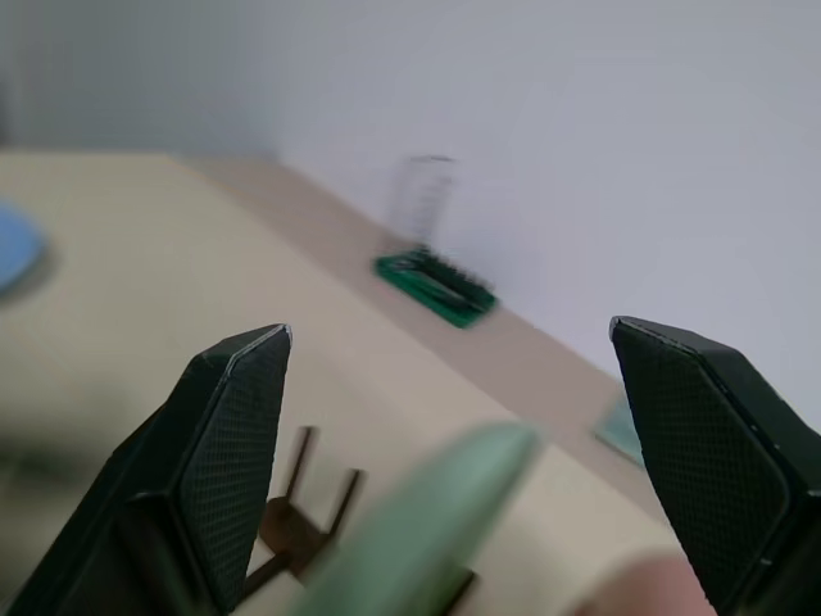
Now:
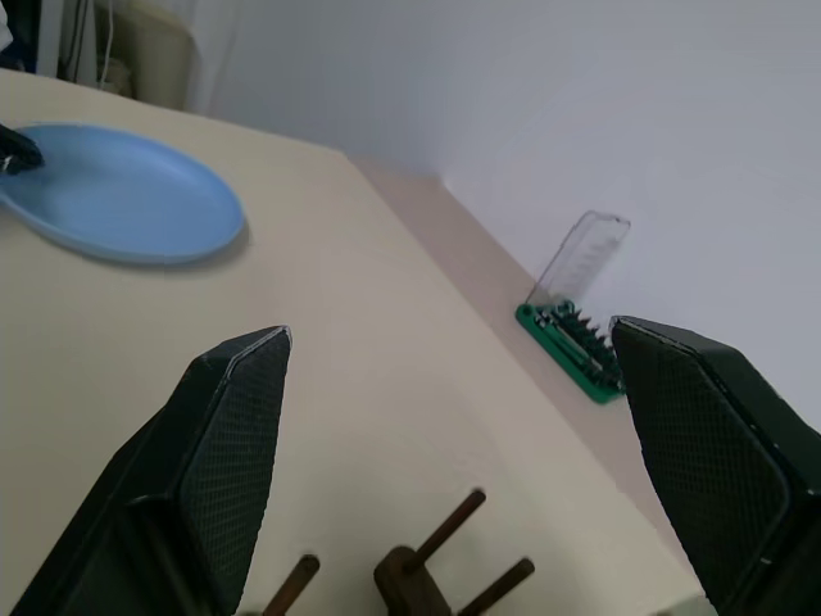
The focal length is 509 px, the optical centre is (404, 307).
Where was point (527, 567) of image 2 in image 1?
[364, 479]
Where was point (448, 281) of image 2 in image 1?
[301, 255]
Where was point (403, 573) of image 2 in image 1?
[279, 520]
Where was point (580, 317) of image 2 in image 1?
[437, 255]
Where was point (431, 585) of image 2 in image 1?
[308, 524]
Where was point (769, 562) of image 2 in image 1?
on the gripper
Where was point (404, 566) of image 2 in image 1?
[279, 515]
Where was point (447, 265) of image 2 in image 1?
[297, 240]
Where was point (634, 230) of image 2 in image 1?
[464, 166]
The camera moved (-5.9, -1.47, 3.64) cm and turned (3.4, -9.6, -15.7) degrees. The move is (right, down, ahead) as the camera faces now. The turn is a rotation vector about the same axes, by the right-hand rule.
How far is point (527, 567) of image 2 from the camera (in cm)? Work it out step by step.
In image 1: (364, 479)
Lens distortion: small
With the camera's turn undone = (364, 479) rotated by (-3.4, 9.6, 15.7) degrees = (398, 506)
Disparity in x = 398 - 527 = -129 px
Pixels from centre = 398 - 404 = -6 px
Depth = (focal length * move right - pixels from centre * move ahead) / disparity = (509 * (-5.9) - (-6) * 3.64) / (-129) = (-3003.1 - (-21.84)) / (-129) = -2981.26 / (-129) = 23.1 cm
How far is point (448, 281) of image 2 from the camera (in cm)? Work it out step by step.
In image 1: (301, 255)
Lens distortion: small
With the camera's turn undone = (301, 255) rotated by (-3.4, 9.6, 15.7) degrees = (400, 272)
Disparity in x = 400 - 448 = -48 px
Pixels from centre = 400 - 404 = -4 px
Depth = (focal length * move right - pixels from centre * move ahead) / disparity = (509 * (-5.9) - (-4) * 3.64) / (-48) = (-3003.1 - (-14.56)) / (-48) = -2988.54 / (-48) = 62.3 cm
